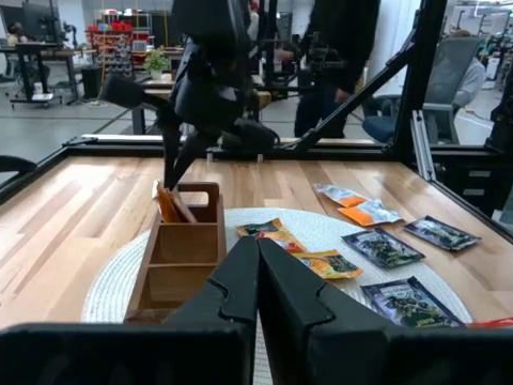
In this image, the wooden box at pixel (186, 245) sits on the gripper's left.
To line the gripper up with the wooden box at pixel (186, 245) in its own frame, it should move 5.9 cm left and 12.5 cm down.
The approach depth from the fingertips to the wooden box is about 24.2 cm.
